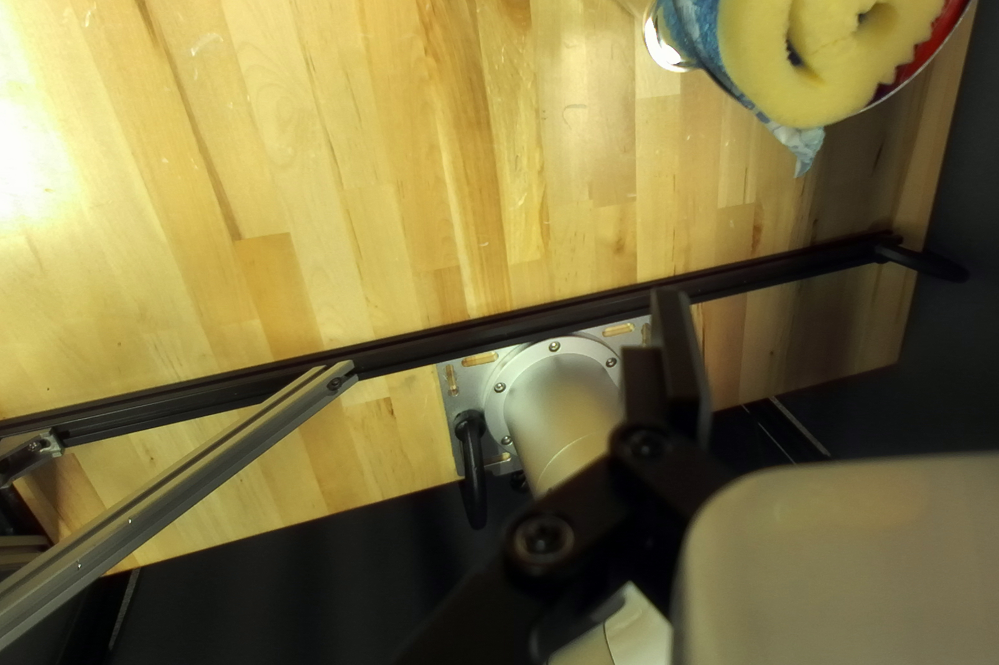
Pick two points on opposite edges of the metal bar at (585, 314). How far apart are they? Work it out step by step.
Real size ≈ 64.4 cm
Opposite edges: (54, 429), (878, 252)
Size in the image = √((878 - 54)² + (429 - 252)²) = 843 px
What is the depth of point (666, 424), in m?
0.107
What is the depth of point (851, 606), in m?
0.063
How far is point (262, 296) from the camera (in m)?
0.451
